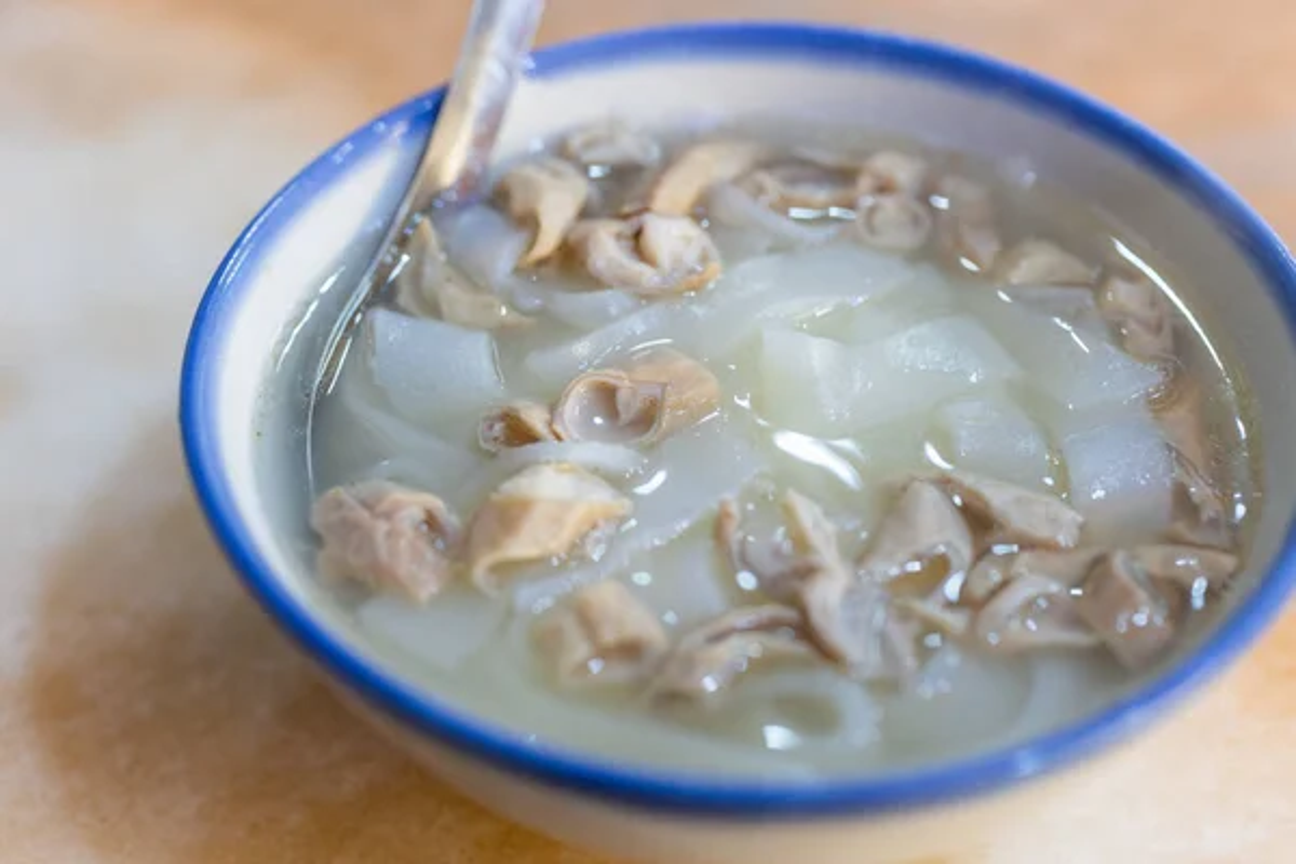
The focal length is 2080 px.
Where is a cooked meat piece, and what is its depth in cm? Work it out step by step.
Pixel: (826, 592)
Endpoints: (722, 502), (910, 672)
Apparent span = √((910 - 722)² + (672 - 502)²) = 253 px
Actual span ≈ 2.9 cm
Depth = focal length × actual span / apparent span = 2080 × 2.9 / 253 = 23.8 cm
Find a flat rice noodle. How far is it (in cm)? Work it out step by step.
Pixel: (731, 305)
Endpoints: (528, 366), (903, 262)
Apparent span = √((903 - 528)² + (366 - 262)²) = 389 px
Actual span ≈ 5.2 cm
Depth = focal length × actual span / apparent span = 2080 × 5.2 / 389 = 27.8 cm
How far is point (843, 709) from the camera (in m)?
0.226
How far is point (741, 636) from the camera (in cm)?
23.1
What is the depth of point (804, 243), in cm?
28.7
